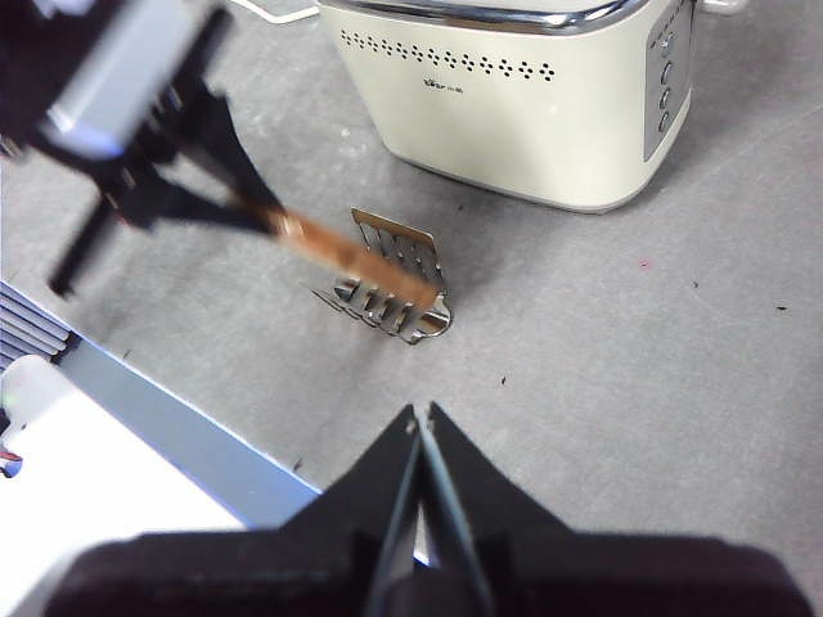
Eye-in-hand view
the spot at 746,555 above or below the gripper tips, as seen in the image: Below.
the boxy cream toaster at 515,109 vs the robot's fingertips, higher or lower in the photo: Higher.
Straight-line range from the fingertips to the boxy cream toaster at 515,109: 0.305 m.
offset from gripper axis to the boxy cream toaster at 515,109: Right 0.060 m; up 0.055 m.
